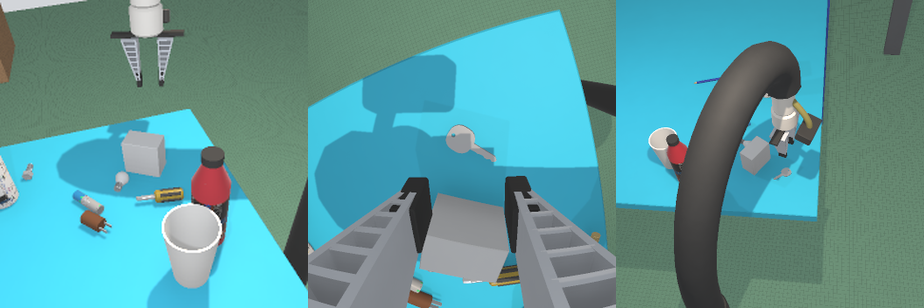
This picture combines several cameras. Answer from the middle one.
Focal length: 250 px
Question: How far is the screwdriver displaced sideways from the gripper fingers? Tell me briefly.
Answer: Approximately 32 millimetres right.

Question: Give me the side offset to the box at x=465, y=239, measured from the fingertips. Tell me briefly.
Answer: Roughly 7 millimetres left.

Question: left/right distance from the fingertips to the key
Tell me briefly.
Answer: For the key: 7 millimetres left.

